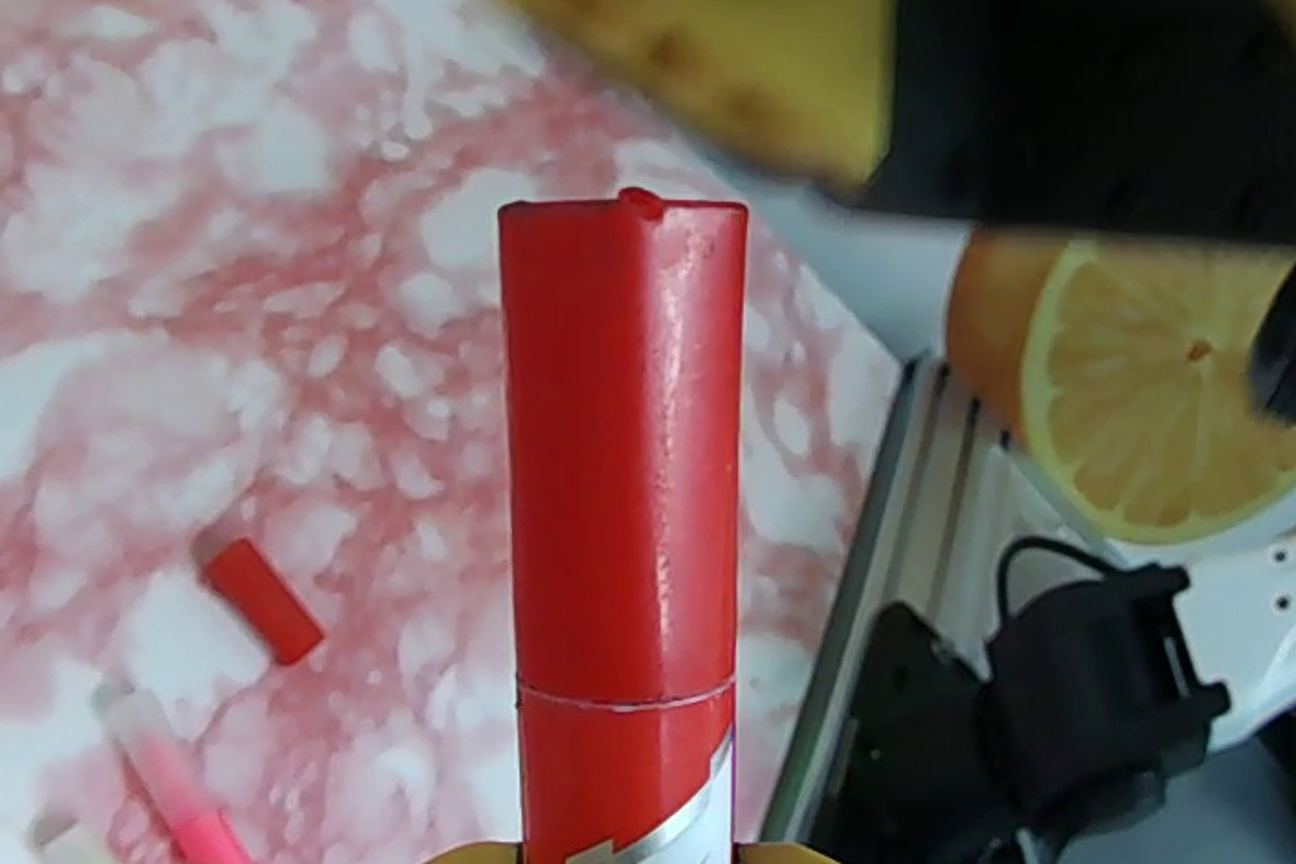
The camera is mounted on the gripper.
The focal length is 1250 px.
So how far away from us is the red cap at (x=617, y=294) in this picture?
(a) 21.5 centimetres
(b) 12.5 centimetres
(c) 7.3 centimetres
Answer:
(c) 7.3 centimetres
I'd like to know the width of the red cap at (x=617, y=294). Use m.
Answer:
0.014 metres
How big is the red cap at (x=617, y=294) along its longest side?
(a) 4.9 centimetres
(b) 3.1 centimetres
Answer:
(b) 3.1 centimetres
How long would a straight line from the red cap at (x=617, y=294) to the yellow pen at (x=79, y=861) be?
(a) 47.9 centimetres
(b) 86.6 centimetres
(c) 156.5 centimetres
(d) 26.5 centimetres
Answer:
(d) 26.5 centimetres
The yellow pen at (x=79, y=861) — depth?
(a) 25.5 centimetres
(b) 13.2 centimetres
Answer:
(a) 25.5 centimetres
